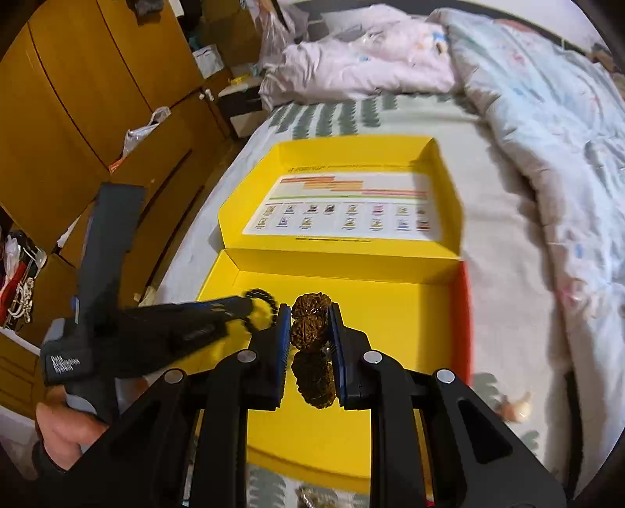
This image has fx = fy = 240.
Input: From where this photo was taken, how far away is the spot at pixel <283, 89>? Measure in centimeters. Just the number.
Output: 73.2
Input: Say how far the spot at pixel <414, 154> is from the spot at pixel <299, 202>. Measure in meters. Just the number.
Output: 0.249
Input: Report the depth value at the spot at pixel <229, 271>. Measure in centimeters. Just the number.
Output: 36.7
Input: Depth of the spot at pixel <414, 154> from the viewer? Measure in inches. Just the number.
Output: 16.4
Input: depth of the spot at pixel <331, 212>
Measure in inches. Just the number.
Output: 13.9
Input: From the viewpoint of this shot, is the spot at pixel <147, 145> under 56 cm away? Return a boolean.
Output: false
